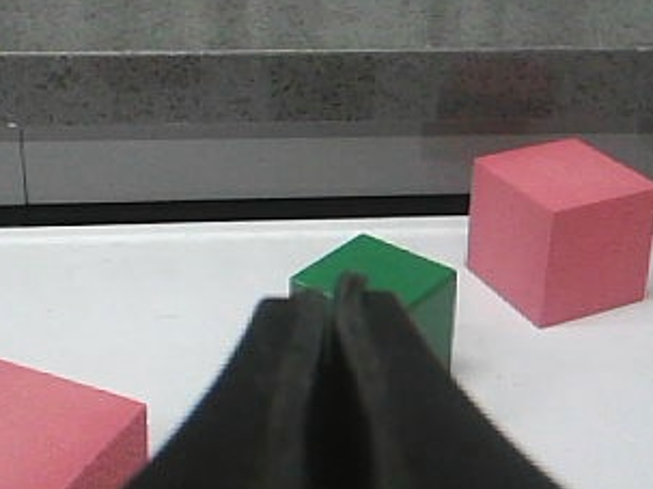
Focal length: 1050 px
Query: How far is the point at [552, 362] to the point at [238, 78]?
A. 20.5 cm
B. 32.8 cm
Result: A. 20.5 cm
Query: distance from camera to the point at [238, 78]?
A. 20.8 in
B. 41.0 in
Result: A. 20.8 in
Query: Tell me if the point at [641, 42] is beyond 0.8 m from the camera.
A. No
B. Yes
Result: A. No
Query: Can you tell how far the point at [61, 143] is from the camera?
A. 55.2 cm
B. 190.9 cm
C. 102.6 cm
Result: A. 55.2 cm
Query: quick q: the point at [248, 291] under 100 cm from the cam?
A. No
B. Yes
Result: B. Yes
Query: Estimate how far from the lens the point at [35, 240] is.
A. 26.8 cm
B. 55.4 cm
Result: B. 55.4 cm
